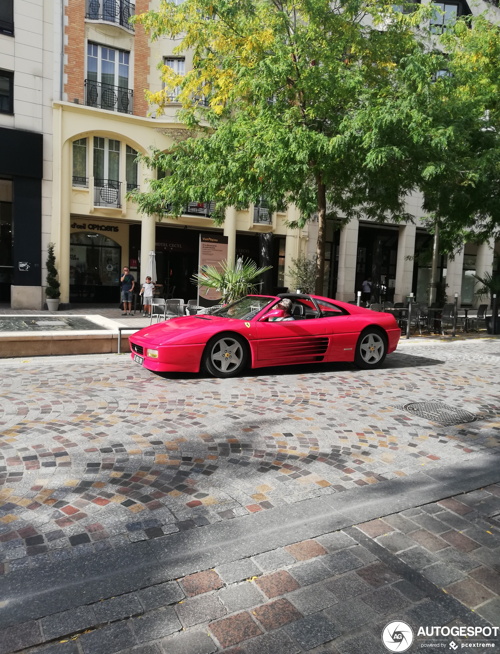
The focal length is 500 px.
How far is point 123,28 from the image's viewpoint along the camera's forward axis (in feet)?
67.1

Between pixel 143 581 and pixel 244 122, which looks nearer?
pixel 143 581

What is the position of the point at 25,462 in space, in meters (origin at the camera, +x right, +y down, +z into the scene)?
(-1.85, 1.12, 4.13)

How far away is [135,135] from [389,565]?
69.8 ft

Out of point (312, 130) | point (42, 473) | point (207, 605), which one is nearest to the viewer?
point (207, 605)

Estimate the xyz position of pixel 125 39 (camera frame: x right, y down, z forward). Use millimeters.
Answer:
(-5154, -11877, 20750)

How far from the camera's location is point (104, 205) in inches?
832

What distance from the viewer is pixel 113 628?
2.35m

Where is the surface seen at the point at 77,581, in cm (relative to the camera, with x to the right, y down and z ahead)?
(-92, 136, 268)

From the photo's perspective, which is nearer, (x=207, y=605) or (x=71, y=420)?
(x=207, y=605)

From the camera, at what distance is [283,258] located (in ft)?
85.9

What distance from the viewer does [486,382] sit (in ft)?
27.1

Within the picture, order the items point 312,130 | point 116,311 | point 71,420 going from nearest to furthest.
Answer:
point 71,420
point 312,130
point 116,311

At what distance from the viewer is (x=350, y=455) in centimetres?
462

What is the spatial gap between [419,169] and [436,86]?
211 centimetres

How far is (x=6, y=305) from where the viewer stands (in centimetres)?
2025

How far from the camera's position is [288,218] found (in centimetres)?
2498

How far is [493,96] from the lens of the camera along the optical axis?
574 inches

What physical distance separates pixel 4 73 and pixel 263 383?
17944mm

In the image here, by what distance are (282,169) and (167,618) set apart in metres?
10.6

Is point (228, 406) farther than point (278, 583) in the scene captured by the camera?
Yes

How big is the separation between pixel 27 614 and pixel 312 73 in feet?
41.0

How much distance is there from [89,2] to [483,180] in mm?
16985
